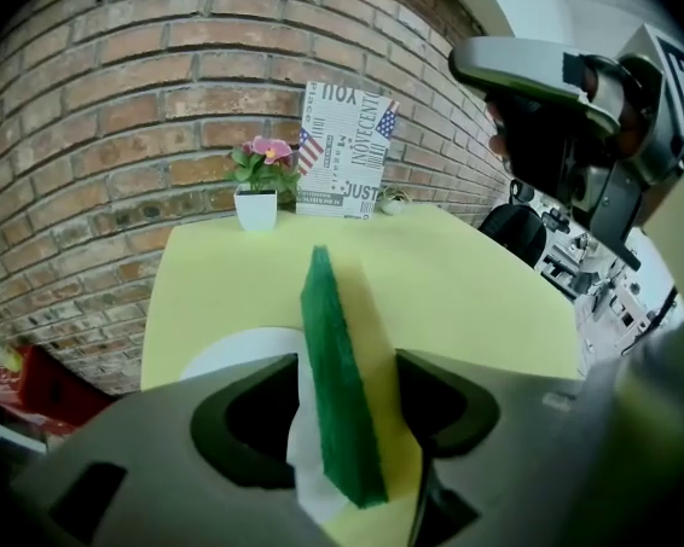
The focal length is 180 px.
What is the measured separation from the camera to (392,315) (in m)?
0.21

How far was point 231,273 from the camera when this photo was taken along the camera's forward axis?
0.705 ft

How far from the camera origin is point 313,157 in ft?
0.99

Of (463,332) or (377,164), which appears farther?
(377,164)

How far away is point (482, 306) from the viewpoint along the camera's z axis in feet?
0.82

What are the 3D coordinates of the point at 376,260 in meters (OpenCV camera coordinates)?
(0.056, -0.021, 0.291)

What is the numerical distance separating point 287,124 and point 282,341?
14.23 inches

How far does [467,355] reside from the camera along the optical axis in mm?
181

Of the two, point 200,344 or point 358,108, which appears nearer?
point 200,344

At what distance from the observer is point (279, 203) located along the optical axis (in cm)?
36.5

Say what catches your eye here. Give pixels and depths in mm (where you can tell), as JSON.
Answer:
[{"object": "plate", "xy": [238, 351], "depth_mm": 135}, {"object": "sponge", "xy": [337, 383]}]

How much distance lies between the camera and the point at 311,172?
12.62 inches

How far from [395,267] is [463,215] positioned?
35.35 inches

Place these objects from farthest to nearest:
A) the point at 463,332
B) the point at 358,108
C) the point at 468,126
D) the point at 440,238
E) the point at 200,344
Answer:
1. the point at 468,126
2. the point at 440,238
3. the point at 358,108
4. the point at 463,332
5. the point at 200,344

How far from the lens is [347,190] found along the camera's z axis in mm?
356

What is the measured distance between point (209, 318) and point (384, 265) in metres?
0.25

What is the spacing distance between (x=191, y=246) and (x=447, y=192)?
2.861 ft

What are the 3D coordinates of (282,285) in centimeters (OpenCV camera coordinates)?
(-7.3, 1.5, 21.6)
